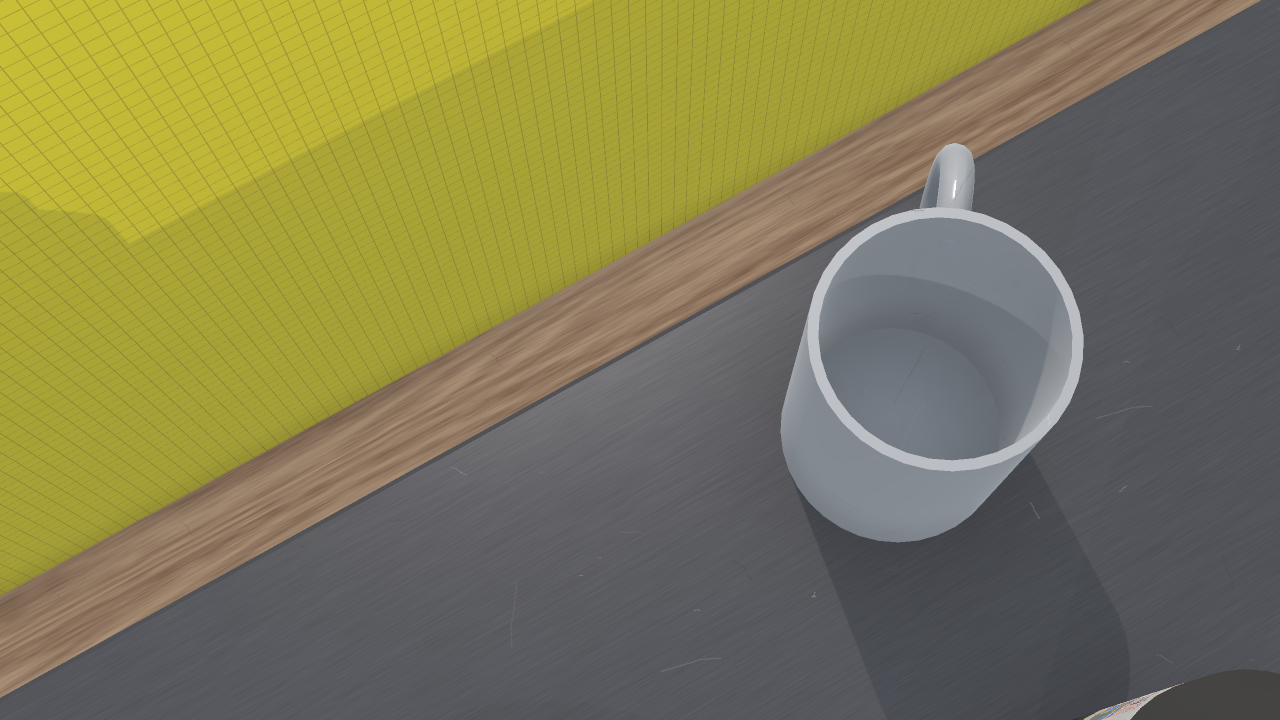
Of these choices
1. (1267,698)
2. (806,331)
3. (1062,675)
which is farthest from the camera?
(1062,675)

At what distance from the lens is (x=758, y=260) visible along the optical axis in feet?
4.616

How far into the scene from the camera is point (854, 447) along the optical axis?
0.472m

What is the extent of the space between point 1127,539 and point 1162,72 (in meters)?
0.168

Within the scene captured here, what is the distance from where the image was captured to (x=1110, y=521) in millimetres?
565

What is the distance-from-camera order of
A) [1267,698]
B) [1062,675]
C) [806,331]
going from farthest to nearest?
1. [1062,675]
2. [806,331]
3. [1267,698]

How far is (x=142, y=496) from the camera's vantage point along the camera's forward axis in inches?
51.56

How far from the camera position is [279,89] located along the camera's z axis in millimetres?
881

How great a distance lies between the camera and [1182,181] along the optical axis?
0.597 metres

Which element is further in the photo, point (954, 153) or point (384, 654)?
point (384, 654)

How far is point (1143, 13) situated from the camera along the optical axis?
146.4 centimetres

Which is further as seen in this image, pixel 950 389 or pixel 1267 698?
pixel 950 389

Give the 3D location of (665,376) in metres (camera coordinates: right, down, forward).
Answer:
(0.009, 0.006, 0.580)

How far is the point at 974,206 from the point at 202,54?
0.399 metres

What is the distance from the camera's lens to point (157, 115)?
84.1cm

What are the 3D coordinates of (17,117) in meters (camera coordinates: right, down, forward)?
(-0.280, -0.109, 0.780)

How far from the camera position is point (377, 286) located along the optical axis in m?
1.186

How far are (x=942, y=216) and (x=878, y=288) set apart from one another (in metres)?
0.059

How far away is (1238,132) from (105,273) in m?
0.618

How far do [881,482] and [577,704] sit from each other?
131mm

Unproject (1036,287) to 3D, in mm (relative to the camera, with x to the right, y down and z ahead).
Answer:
(112, -20, 488)

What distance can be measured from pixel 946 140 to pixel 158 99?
2.550 feet
